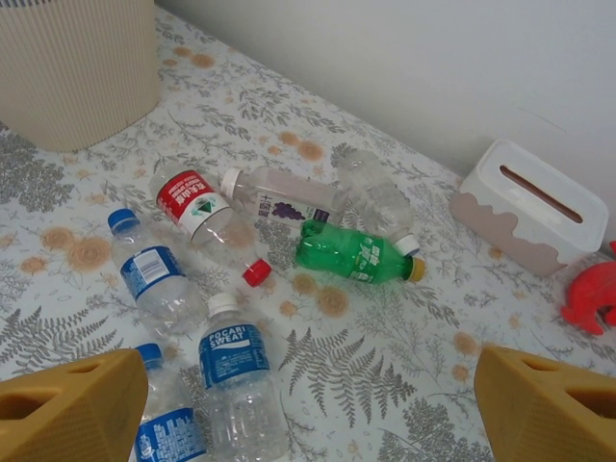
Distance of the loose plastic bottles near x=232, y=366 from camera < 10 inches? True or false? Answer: False.
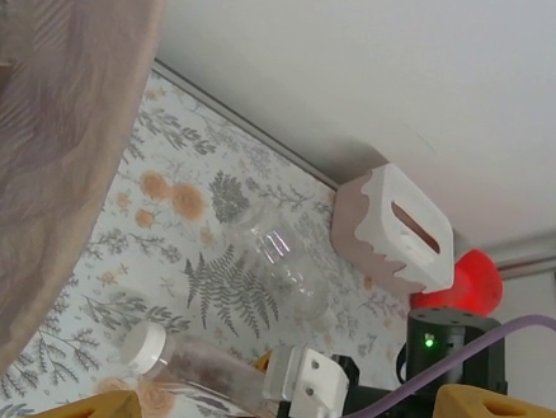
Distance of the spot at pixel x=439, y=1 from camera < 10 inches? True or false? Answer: False.
